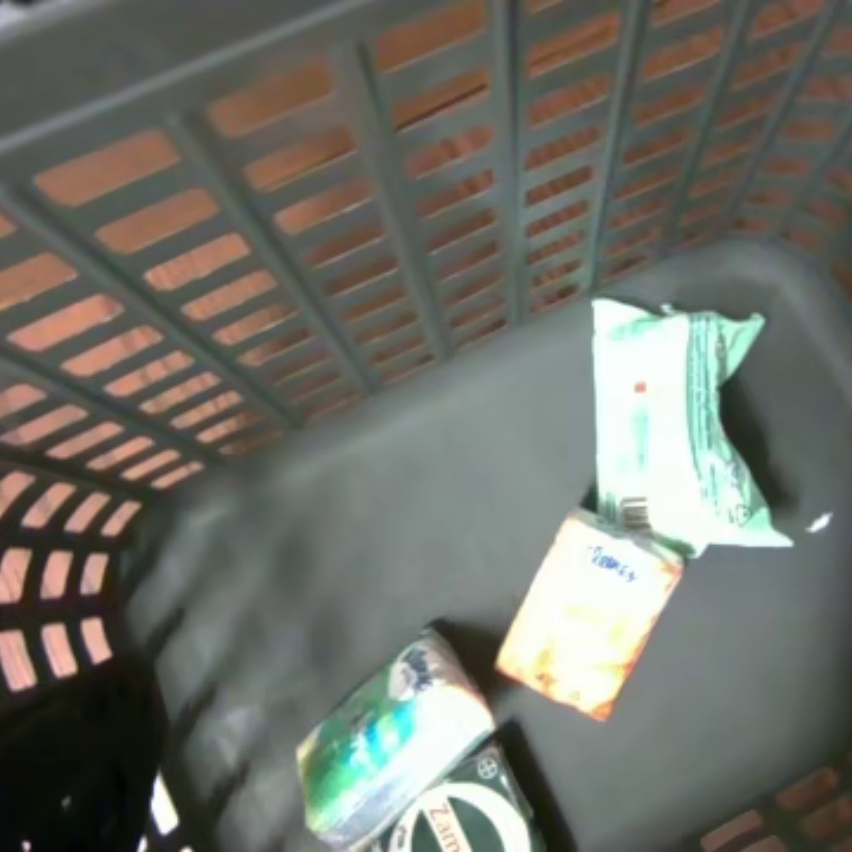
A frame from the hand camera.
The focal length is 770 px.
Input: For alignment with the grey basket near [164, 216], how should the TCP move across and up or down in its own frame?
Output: 8.5 cm left, then 3.8 cm up
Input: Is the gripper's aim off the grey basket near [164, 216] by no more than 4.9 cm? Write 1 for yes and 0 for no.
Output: 0
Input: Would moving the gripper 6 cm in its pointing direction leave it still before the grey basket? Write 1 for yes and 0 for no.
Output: 1
